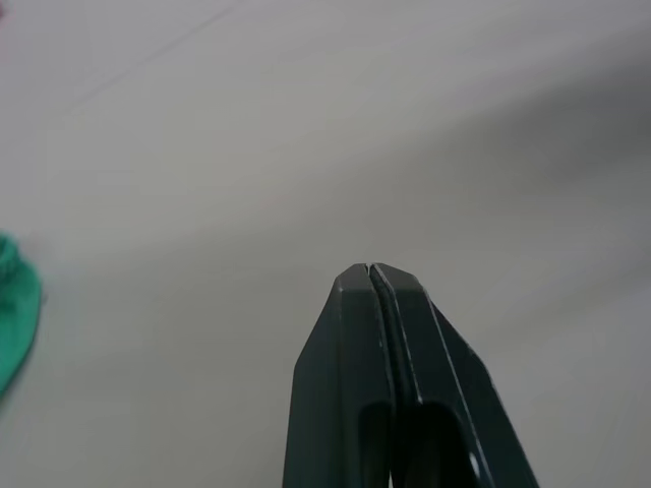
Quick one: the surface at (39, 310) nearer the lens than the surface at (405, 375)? no
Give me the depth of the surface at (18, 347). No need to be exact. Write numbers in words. fifteen centimetres
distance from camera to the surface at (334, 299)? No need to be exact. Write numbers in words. seven centimetres
